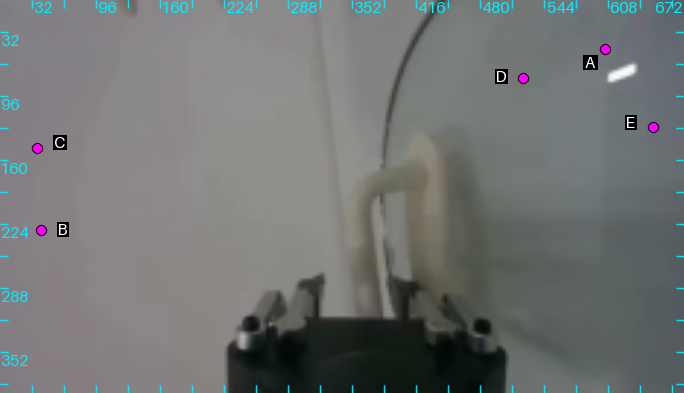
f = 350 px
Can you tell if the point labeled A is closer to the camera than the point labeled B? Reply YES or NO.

YES.

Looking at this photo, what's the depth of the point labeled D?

15.6 cm.

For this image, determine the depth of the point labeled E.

10.9 cm.

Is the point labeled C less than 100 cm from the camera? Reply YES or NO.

YES.

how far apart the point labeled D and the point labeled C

58.8 cm.

